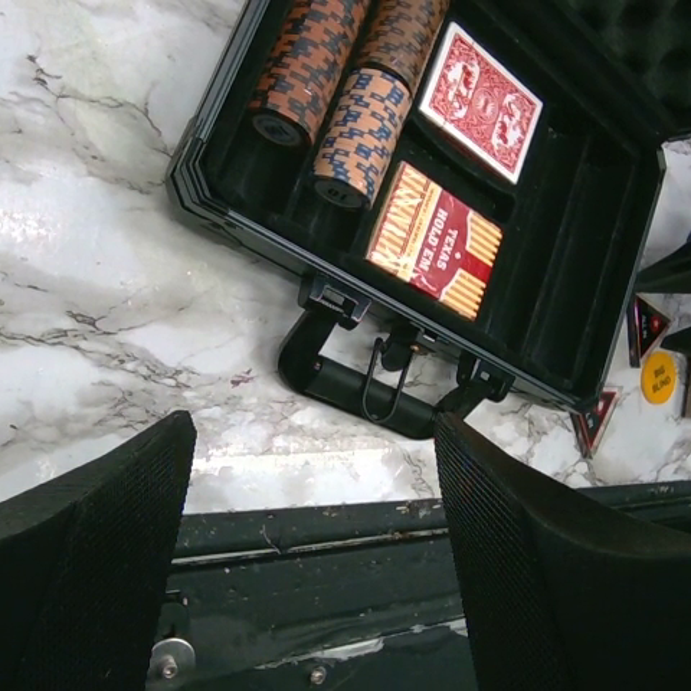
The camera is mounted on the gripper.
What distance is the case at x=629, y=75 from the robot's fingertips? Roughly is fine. 15 inches
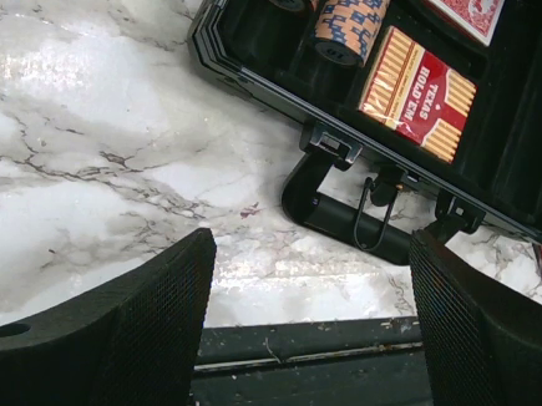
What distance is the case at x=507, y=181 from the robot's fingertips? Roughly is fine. 12 inches
